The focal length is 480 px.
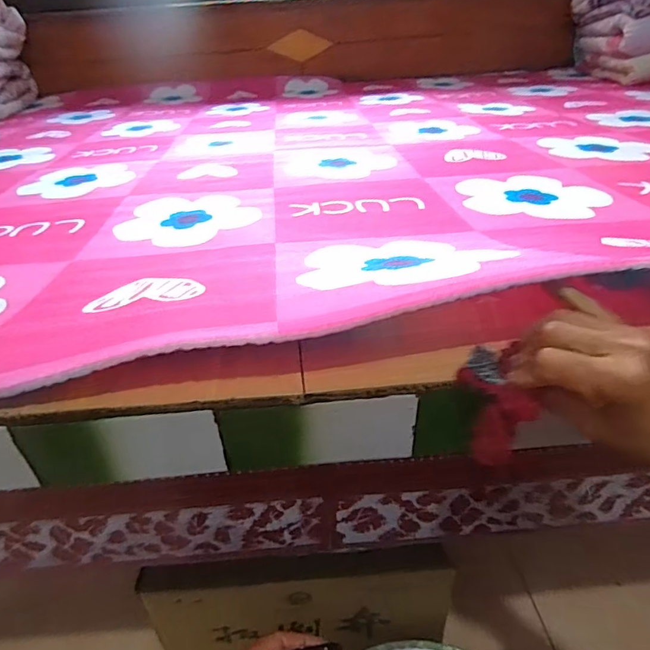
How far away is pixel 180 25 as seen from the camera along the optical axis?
1.793m

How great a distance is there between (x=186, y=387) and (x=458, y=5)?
2184 mm

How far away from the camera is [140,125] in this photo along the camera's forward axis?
1.329m

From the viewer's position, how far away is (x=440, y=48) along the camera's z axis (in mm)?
2079

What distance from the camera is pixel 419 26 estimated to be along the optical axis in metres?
2.021

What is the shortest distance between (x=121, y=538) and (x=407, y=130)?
1050mm

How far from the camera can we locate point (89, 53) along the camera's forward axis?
1.758 meters

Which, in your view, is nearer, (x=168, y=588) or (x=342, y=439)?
(x=342, y=439)

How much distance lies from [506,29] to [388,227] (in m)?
1.822

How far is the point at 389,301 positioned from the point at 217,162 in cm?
71.6

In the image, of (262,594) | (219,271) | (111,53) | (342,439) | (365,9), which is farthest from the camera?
(365,9)

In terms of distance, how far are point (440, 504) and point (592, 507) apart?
0.536ft

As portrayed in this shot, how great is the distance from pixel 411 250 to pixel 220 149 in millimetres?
676

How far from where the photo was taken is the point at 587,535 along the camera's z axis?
86.5cm

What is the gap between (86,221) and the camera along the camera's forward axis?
2.257 feet

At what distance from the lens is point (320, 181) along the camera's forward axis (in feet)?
2.722

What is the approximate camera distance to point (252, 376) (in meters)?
0.359

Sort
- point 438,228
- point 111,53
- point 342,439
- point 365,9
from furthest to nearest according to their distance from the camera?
point 365,9 → point 111,53 → point 438,228 → point 342,439

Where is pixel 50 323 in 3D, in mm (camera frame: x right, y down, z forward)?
(-240, -2, 408)

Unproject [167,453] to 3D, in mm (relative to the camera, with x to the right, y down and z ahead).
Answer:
(-132, 107, 394)

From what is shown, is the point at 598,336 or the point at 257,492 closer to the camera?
the point at 598,336

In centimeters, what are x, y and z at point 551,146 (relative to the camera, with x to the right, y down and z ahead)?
(45.6, -36.0, 98.5)

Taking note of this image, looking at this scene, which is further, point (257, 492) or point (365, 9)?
point (365, 9)
